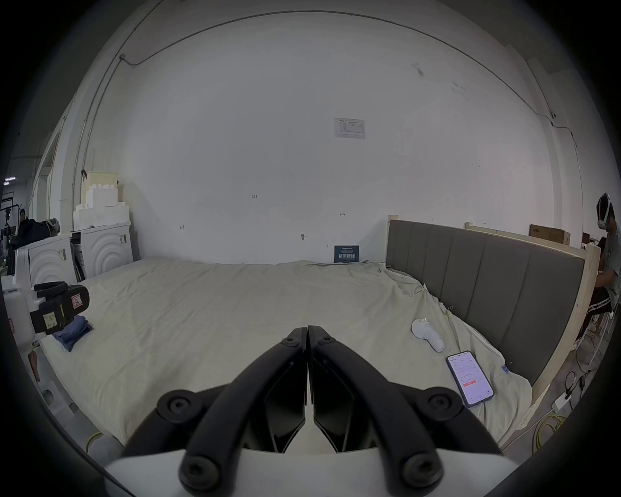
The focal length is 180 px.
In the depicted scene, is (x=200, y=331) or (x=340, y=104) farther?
(x=340, y=104)

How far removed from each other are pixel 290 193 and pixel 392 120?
95.9 centimetres

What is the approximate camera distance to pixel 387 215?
4.010ft

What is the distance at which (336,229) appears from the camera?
1247 millimetres

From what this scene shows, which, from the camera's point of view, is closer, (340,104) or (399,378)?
(399,378)

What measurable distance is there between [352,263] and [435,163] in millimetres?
1048

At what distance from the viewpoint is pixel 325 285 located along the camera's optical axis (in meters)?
0.821

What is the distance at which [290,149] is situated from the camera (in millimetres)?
1142

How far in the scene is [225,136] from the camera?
1.109 m

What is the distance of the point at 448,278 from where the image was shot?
526 millimetres

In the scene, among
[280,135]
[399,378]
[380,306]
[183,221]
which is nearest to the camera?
[399,378]

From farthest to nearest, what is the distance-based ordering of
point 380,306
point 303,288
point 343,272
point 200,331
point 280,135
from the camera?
1. point 280,135
2. point 343,272
3. point 303,288
4. point 380,306
5. point 200,331

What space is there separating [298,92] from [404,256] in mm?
1347

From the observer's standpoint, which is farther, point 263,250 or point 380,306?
point 263,250

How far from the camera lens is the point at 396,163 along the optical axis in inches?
45.27

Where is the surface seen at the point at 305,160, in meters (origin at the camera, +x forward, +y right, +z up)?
(1.158, -0.038, 0.602)

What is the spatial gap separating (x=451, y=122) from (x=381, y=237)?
49.88 inches

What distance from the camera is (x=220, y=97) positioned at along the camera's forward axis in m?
1.030

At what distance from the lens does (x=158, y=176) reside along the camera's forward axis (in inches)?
45.21

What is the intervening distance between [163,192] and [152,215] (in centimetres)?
25.0

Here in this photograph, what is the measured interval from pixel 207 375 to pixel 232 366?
64 mm

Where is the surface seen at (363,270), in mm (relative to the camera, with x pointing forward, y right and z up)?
(1016, 298, -125)

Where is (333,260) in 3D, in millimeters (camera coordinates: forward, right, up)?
(1282, 158, -79)
